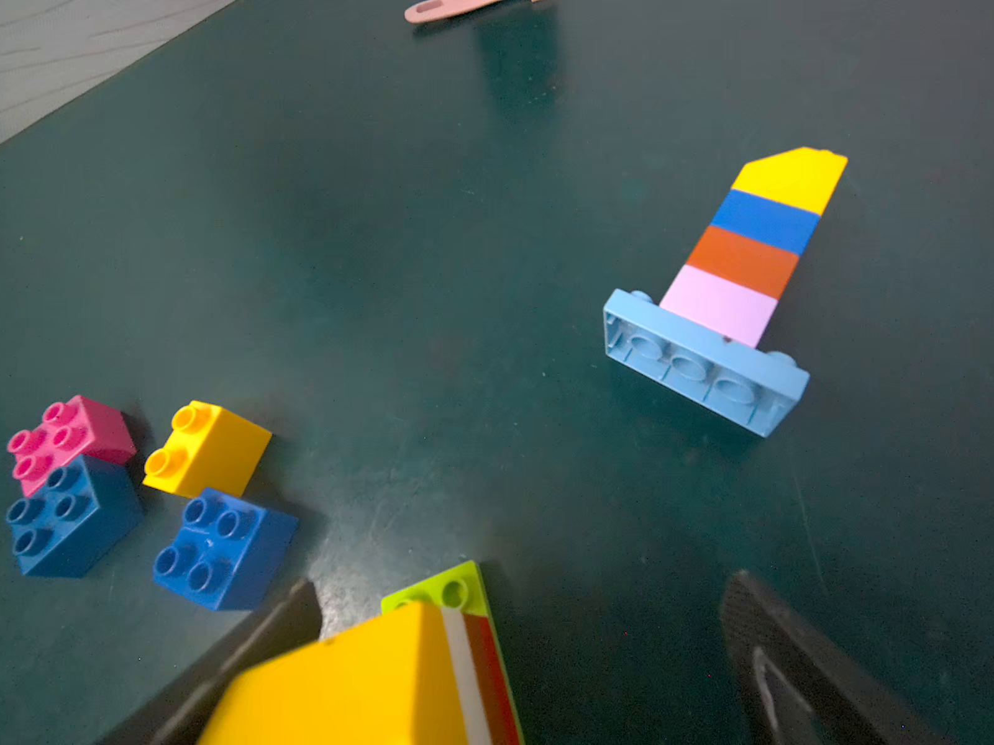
The gap from the gripper tips to the yellow brick at 351,685 is around 48 mm.
